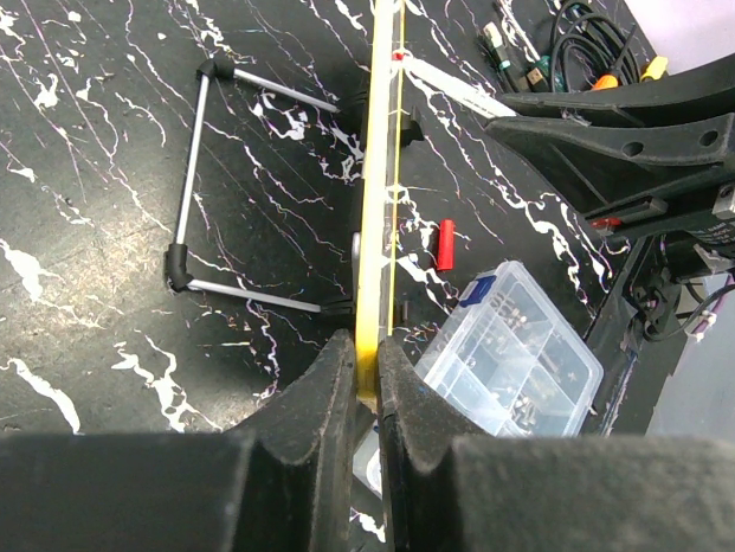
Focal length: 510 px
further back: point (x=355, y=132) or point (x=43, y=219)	point (x=355, y=132)
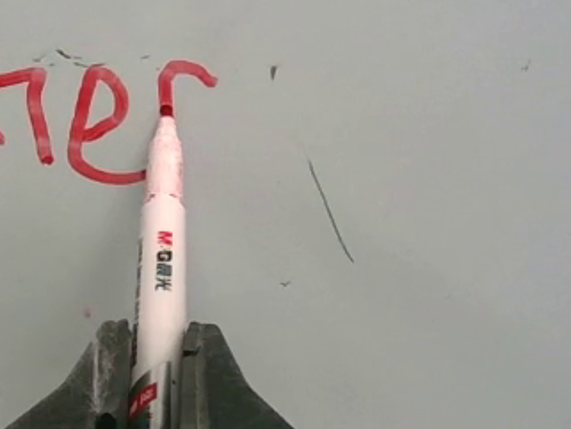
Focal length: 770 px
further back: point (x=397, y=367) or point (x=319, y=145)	point (x=397, y=367)
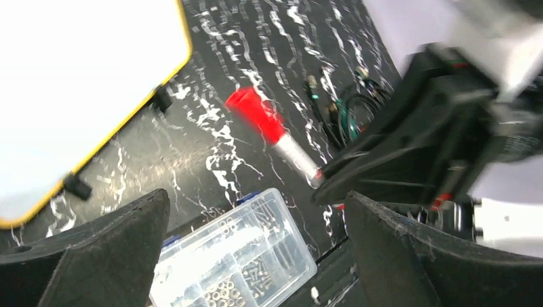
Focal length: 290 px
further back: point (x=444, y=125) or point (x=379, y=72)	point (x=379, y=72)
